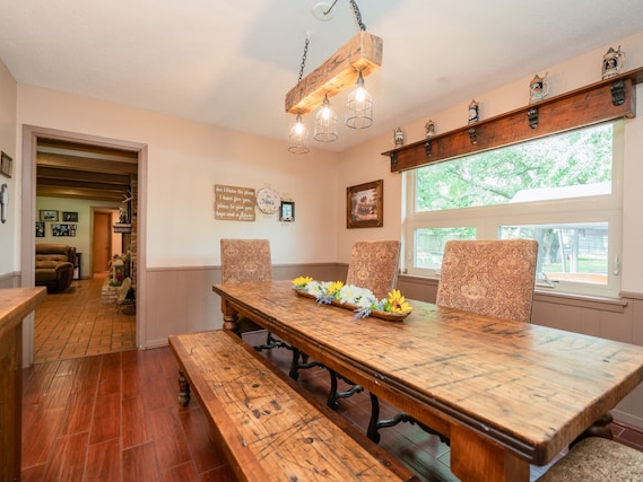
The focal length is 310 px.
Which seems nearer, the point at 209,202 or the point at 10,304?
the point at 10,304

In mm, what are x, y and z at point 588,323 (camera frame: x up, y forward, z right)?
(-549, 2047, 1772)

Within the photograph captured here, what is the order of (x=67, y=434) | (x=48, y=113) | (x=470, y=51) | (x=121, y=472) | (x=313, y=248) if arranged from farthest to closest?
(x=313, y=248)
(x=48, y=113)
(x=470, y=51)
(x=67, y=434)
(x=121, y=472)

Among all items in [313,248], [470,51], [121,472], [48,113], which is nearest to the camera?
[121,472]

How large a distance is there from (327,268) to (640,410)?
3147 millimetres

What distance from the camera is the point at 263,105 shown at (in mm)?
2910

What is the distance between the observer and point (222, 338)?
2.08 m

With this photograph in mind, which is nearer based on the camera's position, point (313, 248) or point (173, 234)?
point (173, 234)

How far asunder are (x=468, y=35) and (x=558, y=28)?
507 mm

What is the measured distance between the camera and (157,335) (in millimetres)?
3153

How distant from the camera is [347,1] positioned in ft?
5.37

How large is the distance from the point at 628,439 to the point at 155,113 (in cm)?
442

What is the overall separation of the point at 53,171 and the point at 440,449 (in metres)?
6.78

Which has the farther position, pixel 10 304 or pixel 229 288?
pixel 229 288

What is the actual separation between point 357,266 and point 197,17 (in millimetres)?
1920

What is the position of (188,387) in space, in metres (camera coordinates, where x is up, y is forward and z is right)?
(-0.96, 2.02, -0.87)

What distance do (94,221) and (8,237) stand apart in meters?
8.31

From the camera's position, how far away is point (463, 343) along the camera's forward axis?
3.43 ft

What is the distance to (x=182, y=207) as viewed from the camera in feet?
10.8

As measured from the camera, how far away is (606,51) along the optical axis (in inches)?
77.7

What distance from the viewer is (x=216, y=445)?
165 centimetres

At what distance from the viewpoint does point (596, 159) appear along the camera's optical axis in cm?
210

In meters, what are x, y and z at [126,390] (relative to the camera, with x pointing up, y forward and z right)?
(-1.08, 2.25, -1.41)
